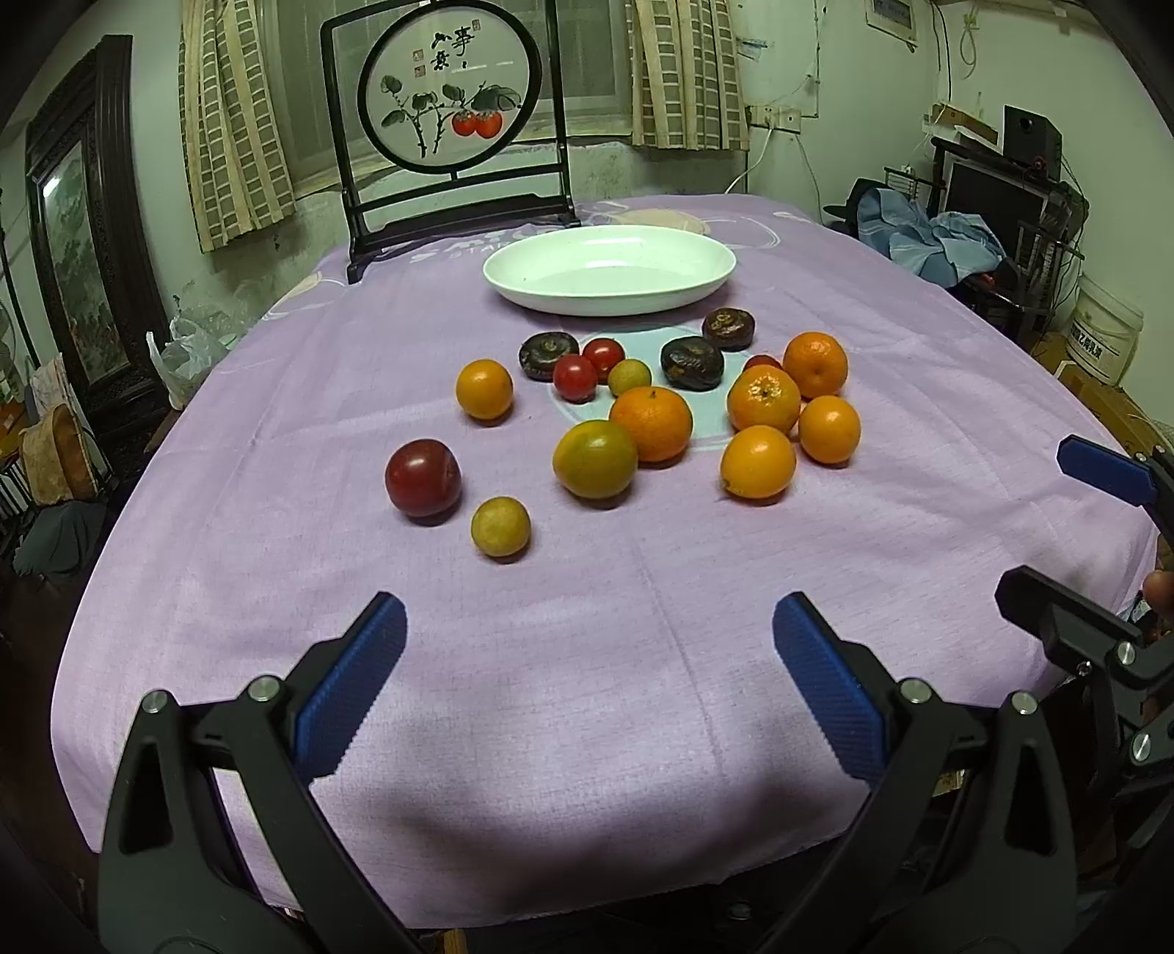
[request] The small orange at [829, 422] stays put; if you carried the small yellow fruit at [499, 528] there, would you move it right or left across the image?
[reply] right
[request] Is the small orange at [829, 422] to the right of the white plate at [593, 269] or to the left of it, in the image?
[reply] right
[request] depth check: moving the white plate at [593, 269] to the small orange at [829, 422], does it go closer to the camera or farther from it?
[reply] closer
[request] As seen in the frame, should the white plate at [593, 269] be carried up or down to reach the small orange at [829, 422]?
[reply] down
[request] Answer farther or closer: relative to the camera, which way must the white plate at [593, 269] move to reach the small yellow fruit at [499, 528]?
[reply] closer
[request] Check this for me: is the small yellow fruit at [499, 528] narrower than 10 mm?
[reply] no
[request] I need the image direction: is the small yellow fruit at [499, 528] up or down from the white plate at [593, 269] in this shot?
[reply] down
